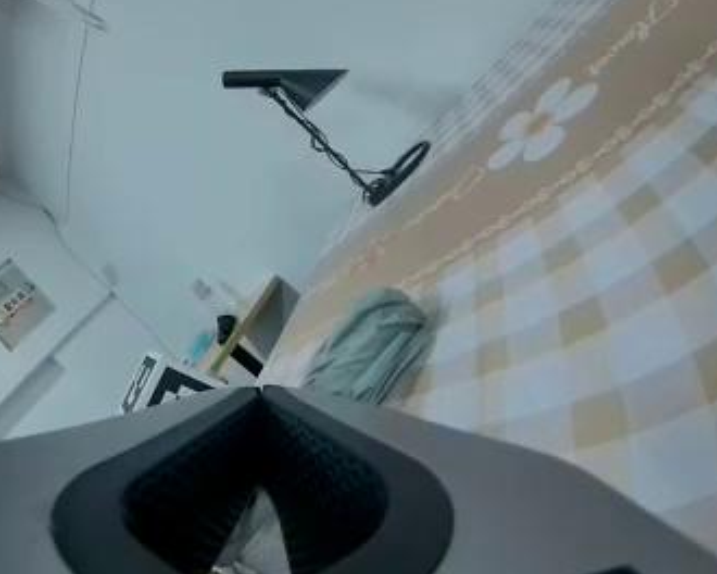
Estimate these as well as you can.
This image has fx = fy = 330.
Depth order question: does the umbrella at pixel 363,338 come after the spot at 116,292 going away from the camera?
no

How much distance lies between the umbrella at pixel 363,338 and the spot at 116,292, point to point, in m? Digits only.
2.581

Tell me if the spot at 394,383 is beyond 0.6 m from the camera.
no

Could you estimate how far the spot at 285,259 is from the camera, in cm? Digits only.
150.8

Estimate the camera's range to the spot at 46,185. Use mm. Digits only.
1571

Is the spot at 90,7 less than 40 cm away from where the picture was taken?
no

